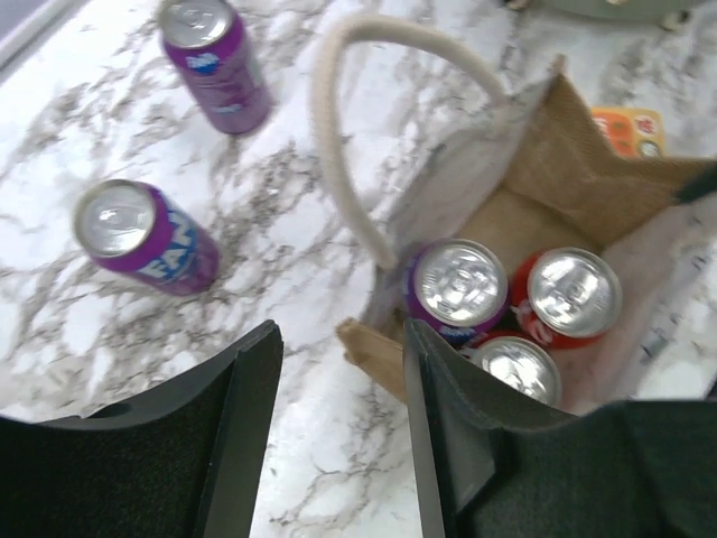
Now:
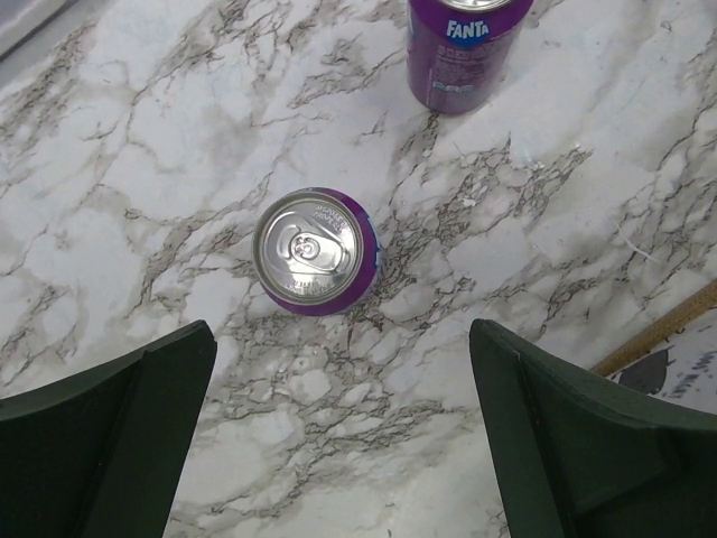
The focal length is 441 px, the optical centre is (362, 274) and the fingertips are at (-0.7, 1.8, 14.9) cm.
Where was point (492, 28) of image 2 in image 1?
[219, 55]
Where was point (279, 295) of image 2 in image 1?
[99, 255]
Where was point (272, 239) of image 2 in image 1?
[88, 219]
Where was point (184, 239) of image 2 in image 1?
[53, 279]
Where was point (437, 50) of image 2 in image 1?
[195, 82]
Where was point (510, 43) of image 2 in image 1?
[245, 66]
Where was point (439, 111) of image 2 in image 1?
[235, 133]
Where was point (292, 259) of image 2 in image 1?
[104, 229]
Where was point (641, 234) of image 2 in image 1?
[403, 180]
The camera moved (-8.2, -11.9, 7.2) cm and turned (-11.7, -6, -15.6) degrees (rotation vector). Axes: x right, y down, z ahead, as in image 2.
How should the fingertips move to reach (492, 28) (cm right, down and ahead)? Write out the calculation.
Match in image 1: (219, 55)
Lens distortion: small
Without the rotation = (219, 55) rotated by (11.7, 6, 15.6) degrees = (336, -94)
Parallax in x = 336 - 492 = -156 px
Pixels from centre = 336 - 362 = -26 px
Depth = (focal length × move right - pixels from centre × move ahead) / parallax = (441 × (-8.2) - (-26) × 7.2) / (-156) = (-3616.2 - (-187.2)) / (-156) = -3429 / (-156) = 22.0 cm
Right of the camera ≈ 6.6 cm
Down from the camera ≈ -12.4 cm
Offset = (right, down, depth) - fingertips = (6.6, -12.4, 22.0) - (-0.7, 1.8, 14.9) = (7.3, -14.2, 7.1) cm
Would the fingertips close on that exact spot? no
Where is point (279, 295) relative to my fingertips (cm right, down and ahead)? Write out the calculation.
Match in image 1: (99, 255)
Lens distortion: small
Without the rotation = (99, 255) rotated by (11.7, 6, 15.6) degrees = (174, 103)
Parallax in y = 103 - 295 = -192 px
Pixels from centre = 103 - 274 = -171 px
Depth = (focal length × move down - pixels from centre × move ahead) / parallax = (441 × (-11.9) - (-171) × 7.2) / (-192) = (-5247.9 - (-1231.2)) / (-192) = -4016.7 / (-192) = 20.9 cm
Right of the camera = (x - centre x) × depth / focal length = (279 - 362) × 20.9 / 441 = -3.9 cm
Down from the camera = (y - centre y) × depth / focal length = (295 - 274) × 20.9 / 441 = 1.0 cm
Offset = (right, down, depth) - fingertips = (-3.9, 1.0, 20.9) - (-0.7, 1.8, 14.9) = (-3.2, -0.8, 6.0) cm
Would the fingertips close on that exact spot? no
